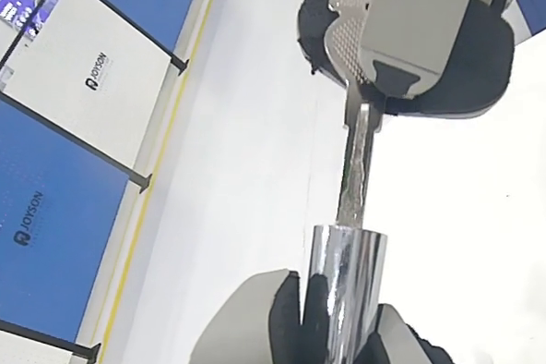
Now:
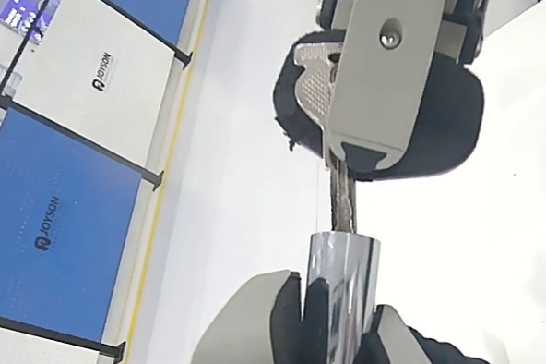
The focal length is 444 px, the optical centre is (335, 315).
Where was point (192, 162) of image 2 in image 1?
[181, 167]
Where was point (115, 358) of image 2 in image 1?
[89, 360]
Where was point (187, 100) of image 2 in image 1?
[180, 106]
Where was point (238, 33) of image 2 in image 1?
[236, 44]
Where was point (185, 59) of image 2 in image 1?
[181, 66]
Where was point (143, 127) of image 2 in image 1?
[134, 129]
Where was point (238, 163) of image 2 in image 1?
[228, 171]
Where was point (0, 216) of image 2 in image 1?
out of view
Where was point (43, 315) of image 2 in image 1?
[17, 311]
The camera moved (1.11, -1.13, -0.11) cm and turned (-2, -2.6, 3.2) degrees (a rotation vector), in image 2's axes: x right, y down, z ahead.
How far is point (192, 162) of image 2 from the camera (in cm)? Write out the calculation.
Same point in image 1: (181, 167)
Lens distortion: small
Without the rotation = (181, 167) rotated by (2, 2.6, -3.2) degrees = (193, 160)
Shift in y = 160 - 162 = -2 px, too small to triangulate
Depth: about 305.3 cm
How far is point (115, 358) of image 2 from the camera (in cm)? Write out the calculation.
Same point in image 1: (89, 360)
Lens distortion: small
Without the rotation = (89, 360) rotated by (2, 2.6, -3.2) degrees = (118, 356)
Shift in x = 118 - 115 = 3 px, too small to triangulate
Depth: about 294.7 cm
